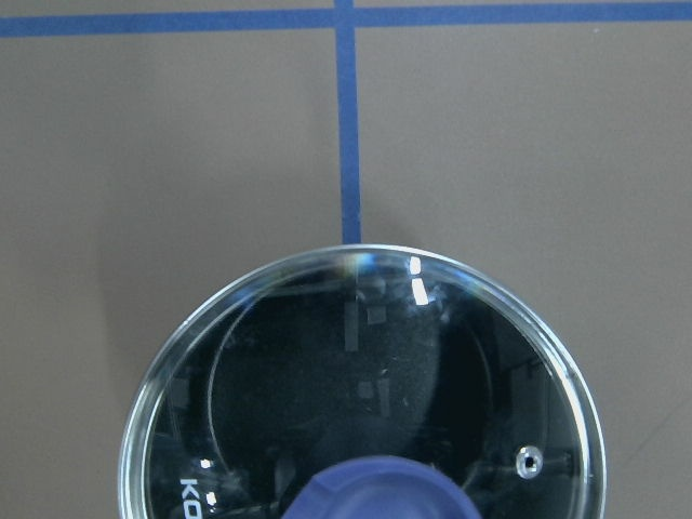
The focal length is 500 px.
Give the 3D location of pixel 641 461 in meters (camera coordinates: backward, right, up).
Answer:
(-0.279, 0.165, -0.112)

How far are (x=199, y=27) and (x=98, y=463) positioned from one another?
23.7cm

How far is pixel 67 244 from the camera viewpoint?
0.263 m

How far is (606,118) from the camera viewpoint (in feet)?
0.878

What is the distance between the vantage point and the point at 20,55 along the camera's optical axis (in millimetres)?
256

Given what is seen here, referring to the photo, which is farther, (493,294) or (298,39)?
(298,39)

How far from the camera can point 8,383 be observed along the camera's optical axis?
0.266 meters

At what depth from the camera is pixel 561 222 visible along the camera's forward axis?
27.0cm

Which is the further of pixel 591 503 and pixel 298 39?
pixel 298 39

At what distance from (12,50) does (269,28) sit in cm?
13.2

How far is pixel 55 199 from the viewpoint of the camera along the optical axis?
261 millimetres

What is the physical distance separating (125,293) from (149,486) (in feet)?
0.317

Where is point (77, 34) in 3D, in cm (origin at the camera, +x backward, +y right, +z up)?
(-25.7, -13.8, 11.7)

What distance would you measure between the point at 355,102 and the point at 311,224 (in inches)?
2.67

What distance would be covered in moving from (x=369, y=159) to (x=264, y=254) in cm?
7.5

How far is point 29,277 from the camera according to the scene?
0.862 ft

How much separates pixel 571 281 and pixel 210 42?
22.9 cm

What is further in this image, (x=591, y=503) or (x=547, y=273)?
(x=547, y=273)

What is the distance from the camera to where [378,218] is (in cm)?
26.7

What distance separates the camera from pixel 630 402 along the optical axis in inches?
10.92

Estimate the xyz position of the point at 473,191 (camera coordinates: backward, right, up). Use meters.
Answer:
(-0.268, 0.068, 0.037)
